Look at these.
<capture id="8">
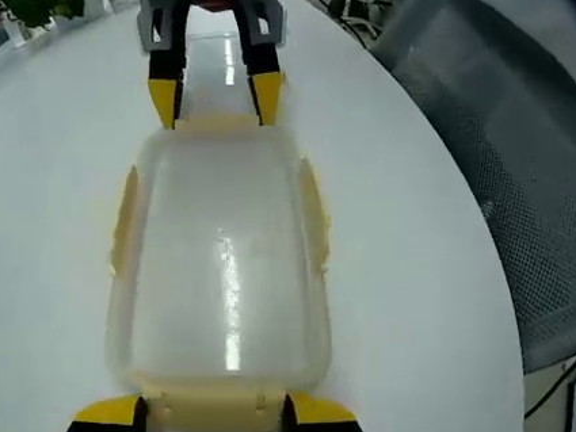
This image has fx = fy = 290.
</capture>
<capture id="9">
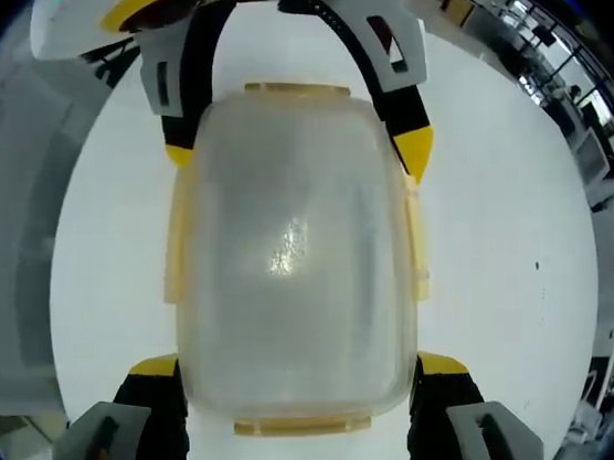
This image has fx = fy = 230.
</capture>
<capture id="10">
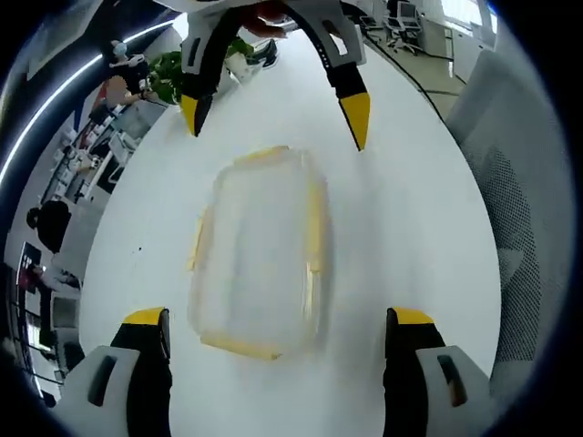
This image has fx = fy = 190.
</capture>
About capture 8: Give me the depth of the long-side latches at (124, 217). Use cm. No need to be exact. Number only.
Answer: 15
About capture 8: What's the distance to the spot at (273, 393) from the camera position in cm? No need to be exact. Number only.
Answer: 10
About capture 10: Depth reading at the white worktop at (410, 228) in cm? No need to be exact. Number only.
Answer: 17
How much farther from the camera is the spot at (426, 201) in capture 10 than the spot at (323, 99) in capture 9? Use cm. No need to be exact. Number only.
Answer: 4
